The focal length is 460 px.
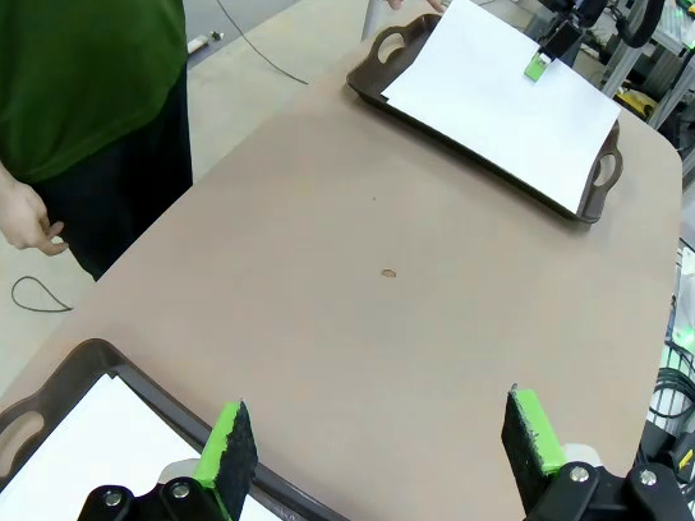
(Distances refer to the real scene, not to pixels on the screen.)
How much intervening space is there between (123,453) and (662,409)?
0.769 metres

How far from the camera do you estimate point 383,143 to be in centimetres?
58.1

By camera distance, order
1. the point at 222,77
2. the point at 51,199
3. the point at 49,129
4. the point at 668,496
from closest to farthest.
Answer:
the point at 668,496
the point at 49,129
the point at 51,199
the point at 222,77

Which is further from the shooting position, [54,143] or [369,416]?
[54,143]

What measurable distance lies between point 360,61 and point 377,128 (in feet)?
0.448

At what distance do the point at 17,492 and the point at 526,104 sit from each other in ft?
2.549

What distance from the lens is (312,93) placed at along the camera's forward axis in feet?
1.999

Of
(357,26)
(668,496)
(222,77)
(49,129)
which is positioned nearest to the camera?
(668,496)

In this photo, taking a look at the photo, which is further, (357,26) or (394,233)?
(357,26)

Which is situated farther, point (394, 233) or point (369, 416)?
point (394, 233)

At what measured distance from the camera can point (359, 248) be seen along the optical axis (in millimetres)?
499

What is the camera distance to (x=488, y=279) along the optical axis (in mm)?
505

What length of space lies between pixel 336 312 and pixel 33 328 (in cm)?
129.4

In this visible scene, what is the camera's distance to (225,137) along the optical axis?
1.725 m

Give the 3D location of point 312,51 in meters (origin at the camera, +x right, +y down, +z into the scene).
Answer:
(-0.169, -0.996, 2.051)

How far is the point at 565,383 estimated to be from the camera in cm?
45.6

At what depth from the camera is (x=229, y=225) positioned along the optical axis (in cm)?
48.8

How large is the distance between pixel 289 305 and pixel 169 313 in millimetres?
120

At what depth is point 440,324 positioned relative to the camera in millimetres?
469

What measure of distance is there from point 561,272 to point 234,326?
1.266 ft

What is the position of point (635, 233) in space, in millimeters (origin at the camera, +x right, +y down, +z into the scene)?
(421, -41, 585)

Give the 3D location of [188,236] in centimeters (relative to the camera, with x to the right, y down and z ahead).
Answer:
(-17.0, -2.5, 47.3)

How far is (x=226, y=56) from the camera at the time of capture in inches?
77.03
